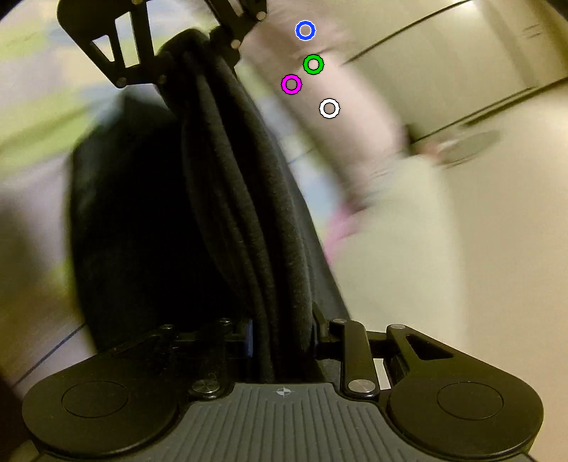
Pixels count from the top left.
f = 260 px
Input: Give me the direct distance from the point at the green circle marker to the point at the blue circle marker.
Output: roughly 13.7 cm
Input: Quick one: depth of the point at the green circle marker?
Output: roughly 75.4 cm
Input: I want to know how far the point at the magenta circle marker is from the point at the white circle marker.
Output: roughly 15.1 cm
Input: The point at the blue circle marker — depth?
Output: roughly 69.6 cm
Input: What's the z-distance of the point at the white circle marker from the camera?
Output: roughly 78.7 cm
